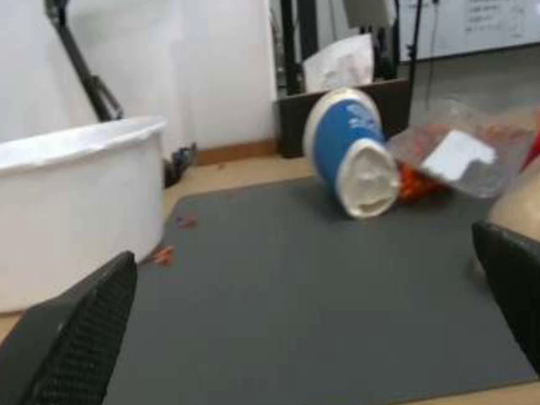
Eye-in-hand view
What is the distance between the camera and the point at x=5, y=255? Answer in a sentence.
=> It's about 0.291 m away.
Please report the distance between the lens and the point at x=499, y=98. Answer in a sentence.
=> The depth is 2.818 m.
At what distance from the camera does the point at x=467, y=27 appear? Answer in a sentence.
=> It's about 2.527 m away.
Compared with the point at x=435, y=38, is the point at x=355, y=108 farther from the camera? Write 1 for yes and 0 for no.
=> 0
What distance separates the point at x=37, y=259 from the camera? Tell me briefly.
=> 0.300 m from the camera.
